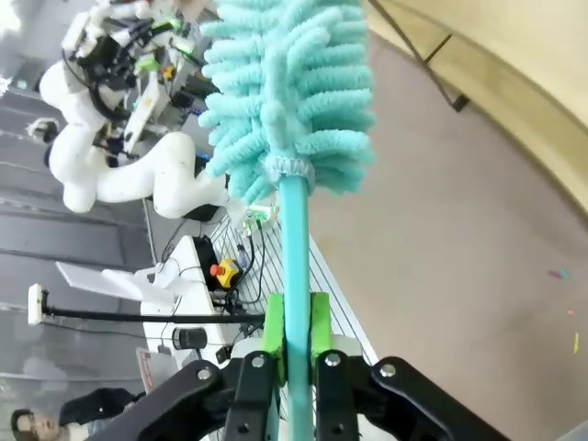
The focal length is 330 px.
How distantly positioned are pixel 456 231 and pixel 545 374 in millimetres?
300

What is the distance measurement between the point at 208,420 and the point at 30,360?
3617 millimetres

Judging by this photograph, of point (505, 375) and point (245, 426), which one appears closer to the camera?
point (245, 426)

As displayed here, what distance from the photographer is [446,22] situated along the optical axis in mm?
249

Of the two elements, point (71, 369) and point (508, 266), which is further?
point (71, 369)

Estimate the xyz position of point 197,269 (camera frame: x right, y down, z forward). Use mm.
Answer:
(-359, 159, 1188)

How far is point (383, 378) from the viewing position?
9.0 centimetres

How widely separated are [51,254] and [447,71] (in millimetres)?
3942

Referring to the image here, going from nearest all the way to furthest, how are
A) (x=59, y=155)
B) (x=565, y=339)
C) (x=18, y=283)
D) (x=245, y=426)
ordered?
(x=245, y=426) → (x=565, y=339) → (x=59, y=155) → (x=18, y=283)

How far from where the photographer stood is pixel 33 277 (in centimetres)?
268.5

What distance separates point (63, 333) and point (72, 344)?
147 millimetres

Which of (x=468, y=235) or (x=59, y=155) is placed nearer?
(x=468, y=235)

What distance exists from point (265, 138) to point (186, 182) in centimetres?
82.7

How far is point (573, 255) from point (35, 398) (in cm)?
374.7

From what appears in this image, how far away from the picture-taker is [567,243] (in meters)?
0.402

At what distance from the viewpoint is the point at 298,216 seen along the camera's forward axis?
11.9 centimetres

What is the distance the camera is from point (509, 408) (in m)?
0.412

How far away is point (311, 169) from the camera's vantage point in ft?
0.384

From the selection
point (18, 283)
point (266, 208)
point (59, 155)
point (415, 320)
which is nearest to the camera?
point (415, 320)

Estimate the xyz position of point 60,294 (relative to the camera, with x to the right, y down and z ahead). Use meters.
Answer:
(-2.451, 0.711, 2.831)

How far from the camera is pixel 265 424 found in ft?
0.254

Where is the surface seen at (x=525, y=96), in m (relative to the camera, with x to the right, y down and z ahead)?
(0.308, -0.172, 0.343)

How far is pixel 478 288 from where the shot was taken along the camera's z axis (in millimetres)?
502
